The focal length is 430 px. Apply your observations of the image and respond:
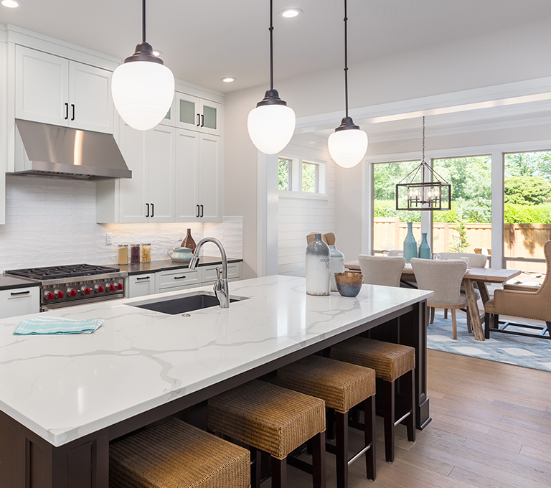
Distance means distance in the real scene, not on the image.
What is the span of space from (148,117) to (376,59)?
291 centimetres

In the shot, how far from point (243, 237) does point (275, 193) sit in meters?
0.62

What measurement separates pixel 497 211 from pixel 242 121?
3.86 metres

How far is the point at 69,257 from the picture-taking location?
405cm

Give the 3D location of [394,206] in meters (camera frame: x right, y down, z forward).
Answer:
(1.95, -0.62, 7.11)

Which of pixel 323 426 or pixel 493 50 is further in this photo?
pixel 493 50

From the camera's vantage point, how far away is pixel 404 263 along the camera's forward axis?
4.76m

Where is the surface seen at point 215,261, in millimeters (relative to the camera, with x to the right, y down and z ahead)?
(-659, 193, 4770)

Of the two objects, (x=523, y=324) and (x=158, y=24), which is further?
(x=523, y=324)

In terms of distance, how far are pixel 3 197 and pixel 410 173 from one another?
5559 mm

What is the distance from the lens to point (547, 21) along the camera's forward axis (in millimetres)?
3174

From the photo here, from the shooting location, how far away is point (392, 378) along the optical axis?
226cm

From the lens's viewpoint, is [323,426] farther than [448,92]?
No

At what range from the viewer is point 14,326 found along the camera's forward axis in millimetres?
1826

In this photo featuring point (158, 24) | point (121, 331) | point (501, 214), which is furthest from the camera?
point (501, 214)

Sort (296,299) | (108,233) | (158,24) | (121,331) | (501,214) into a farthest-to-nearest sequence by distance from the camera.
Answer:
(501,214)
(108,233)
(158,24)
(296,299)
(121,331)

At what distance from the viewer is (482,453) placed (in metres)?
2.36

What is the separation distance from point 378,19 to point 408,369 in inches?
97.7

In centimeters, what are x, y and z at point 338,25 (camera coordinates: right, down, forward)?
(48, -166, 330)

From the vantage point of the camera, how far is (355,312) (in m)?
2.13

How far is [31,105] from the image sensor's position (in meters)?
3.46

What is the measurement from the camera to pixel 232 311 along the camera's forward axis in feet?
7.06

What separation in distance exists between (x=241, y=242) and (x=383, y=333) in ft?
8.44
